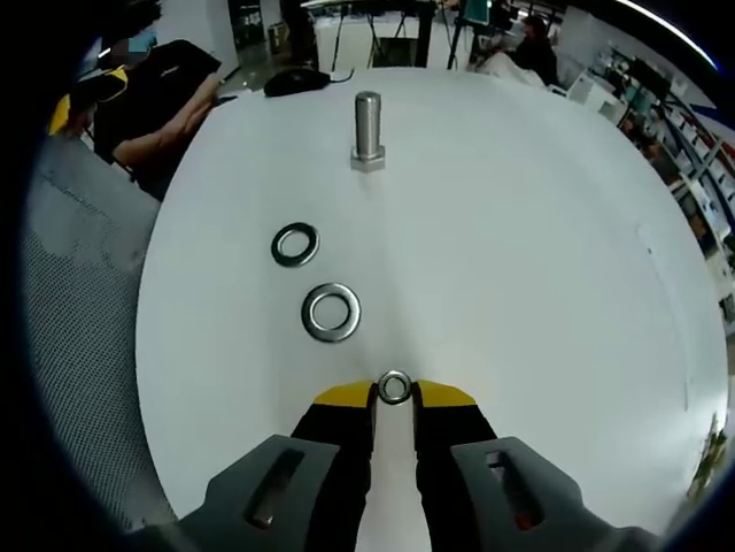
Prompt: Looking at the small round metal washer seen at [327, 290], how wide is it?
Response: 0.037 m

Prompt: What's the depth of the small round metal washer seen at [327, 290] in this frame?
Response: 0.150 m

